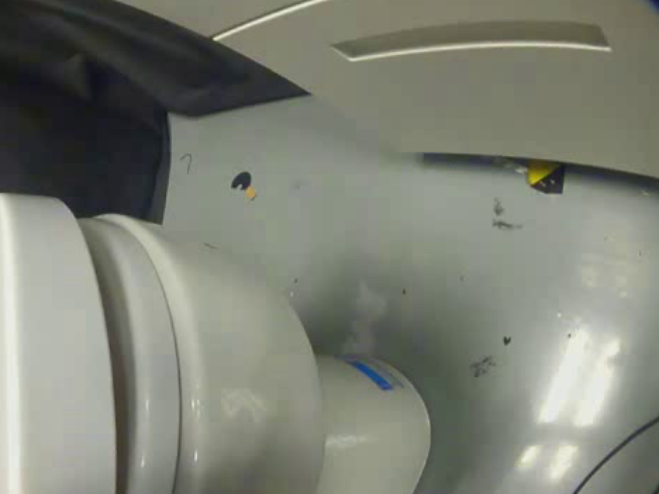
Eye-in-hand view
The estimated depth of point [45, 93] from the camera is 0.980 metres.
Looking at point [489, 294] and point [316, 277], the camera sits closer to point [489, 294].
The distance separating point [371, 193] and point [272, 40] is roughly 0.411 metres.
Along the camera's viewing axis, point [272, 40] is 0.361 metres out.
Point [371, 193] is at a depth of 0.745 metres.
